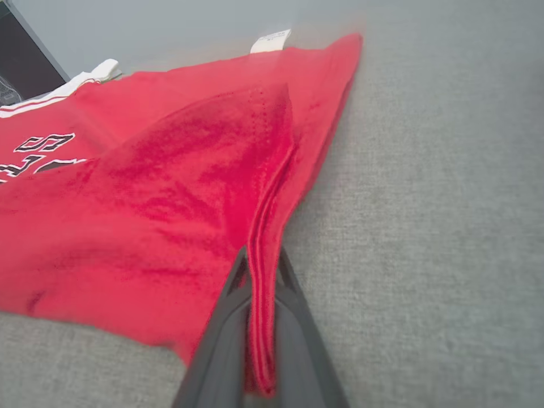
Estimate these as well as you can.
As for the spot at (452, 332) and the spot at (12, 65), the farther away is the spot at (12, 65).
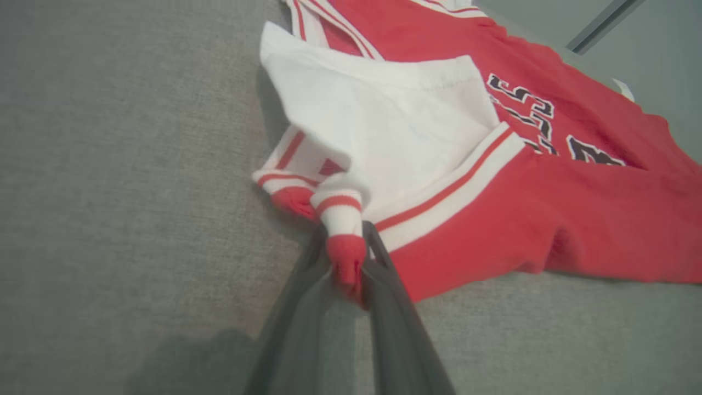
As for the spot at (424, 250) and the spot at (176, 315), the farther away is the spot at (424, 250).
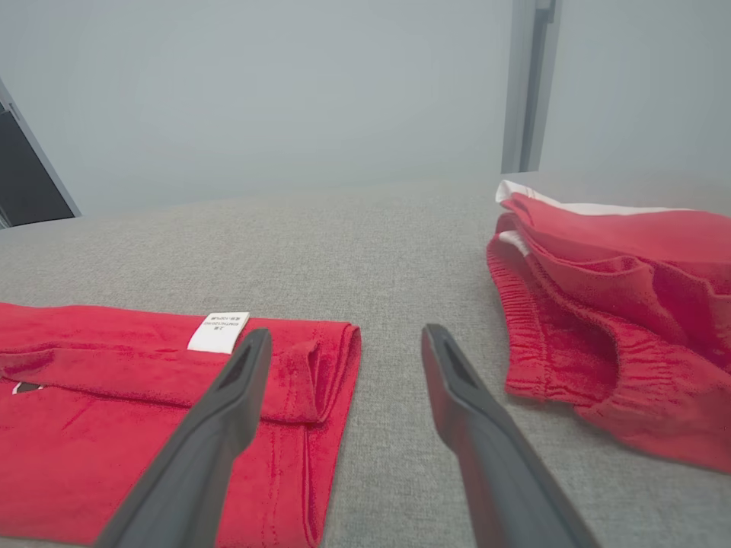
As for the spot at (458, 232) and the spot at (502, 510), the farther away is the spot at (458, 232).
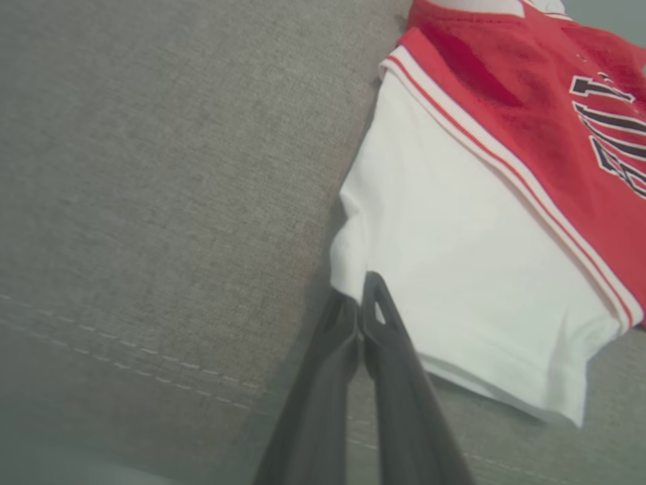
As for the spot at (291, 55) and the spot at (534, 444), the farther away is the spot at (291, 55).
